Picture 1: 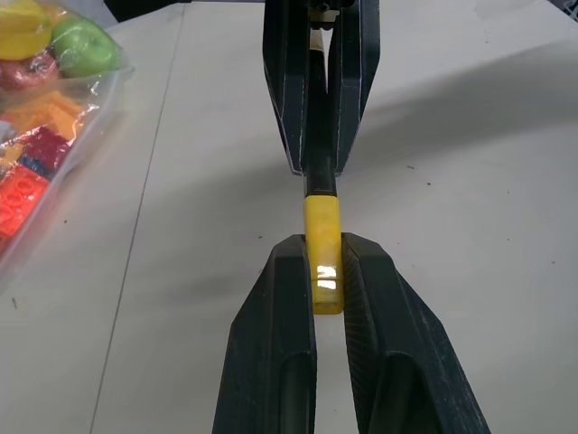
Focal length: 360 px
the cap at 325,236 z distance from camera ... 9.4 cm
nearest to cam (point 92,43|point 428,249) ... point 428,249
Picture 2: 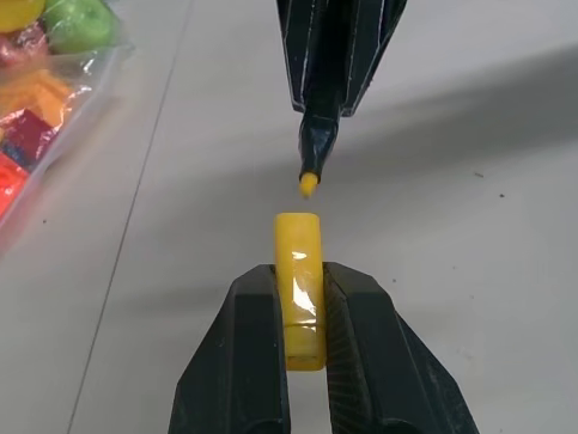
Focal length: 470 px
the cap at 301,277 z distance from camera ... 9.3 cm
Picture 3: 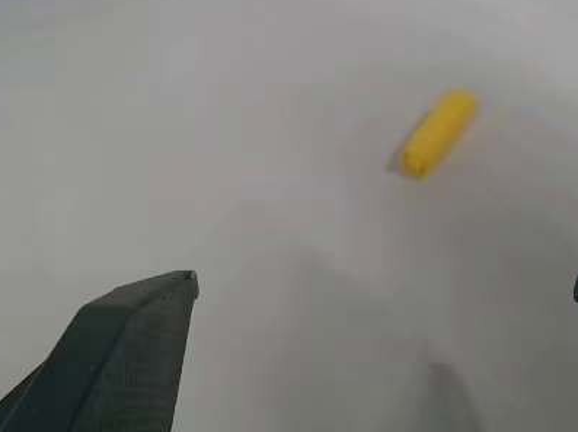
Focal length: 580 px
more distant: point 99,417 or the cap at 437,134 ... the cap at 437,134
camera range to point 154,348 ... 8.1 cm
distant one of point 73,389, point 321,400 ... point 321,400
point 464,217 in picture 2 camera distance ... 23.5 cm
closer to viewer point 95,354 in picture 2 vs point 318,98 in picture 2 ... point 318,98 in picture 2
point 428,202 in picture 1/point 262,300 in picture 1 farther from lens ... point 428,202 in picture 1
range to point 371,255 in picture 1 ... 8.1 cm
